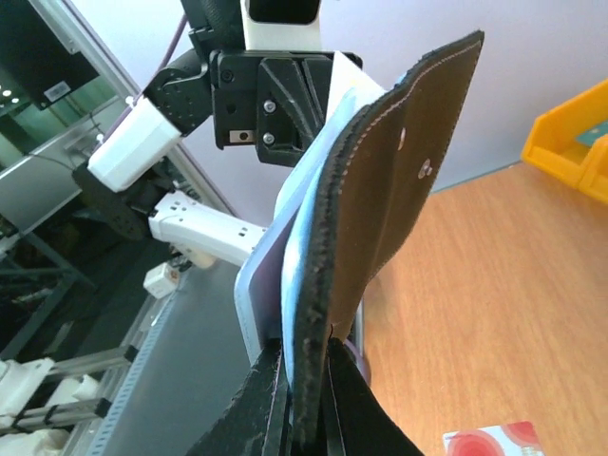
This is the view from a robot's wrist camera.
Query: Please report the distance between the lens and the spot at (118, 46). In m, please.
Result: 0.666 m
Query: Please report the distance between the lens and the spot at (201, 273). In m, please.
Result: 0.894 m
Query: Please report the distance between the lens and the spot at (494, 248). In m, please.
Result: 0.526 m
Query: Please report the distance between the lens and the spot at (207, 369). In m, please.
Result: 0.642 m
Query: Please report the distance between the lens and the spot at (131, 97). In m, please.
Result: 0.700 m
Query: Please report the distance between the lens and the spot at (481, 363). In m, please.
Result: 0.420 m
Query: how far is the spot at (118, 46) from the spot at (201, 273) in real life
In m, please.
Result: 0.502 m
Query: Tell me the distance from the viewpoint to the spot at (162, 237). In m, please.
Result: 0.519 m
